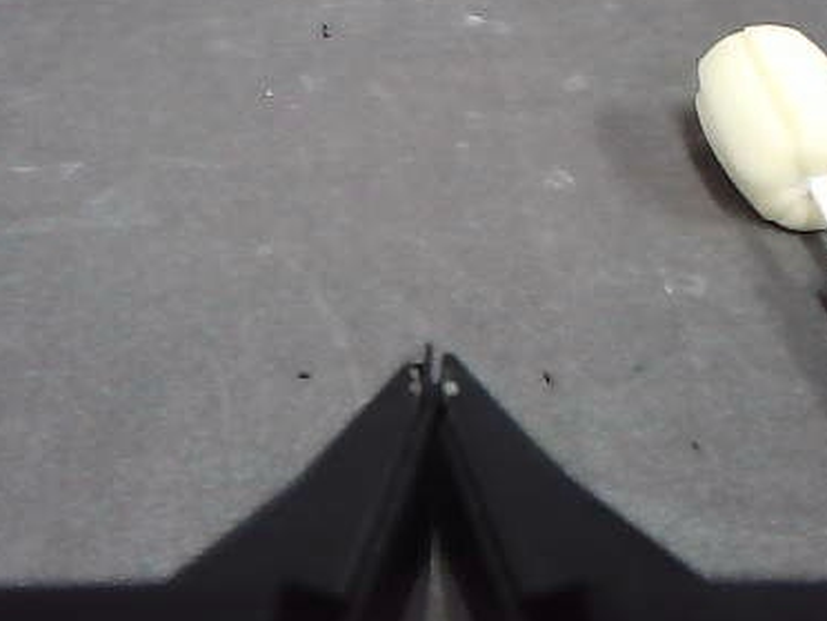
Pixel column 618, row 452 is 0.0 centimetres above the table.
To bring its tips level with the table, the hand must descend 11.7 centimetres.
